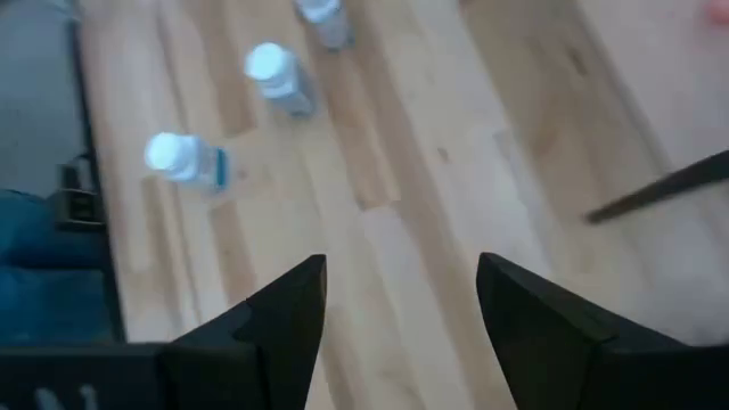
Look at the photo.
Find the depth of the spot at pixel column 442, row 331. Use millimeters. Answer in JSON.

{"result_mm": 353}

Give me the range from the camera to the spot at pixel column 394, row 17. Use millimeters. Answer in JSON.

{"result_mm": 433}

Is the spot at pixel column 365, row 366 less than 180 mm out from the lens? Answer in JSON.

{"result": false}

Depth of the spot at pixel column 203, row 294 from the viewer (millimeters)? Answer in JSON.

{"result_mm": 423}

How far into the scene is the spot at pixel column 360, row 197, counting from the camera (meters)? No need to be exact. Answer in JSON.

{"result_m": 0.40}

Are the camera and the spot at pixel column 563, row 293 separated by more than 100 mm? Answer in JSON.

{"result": false}

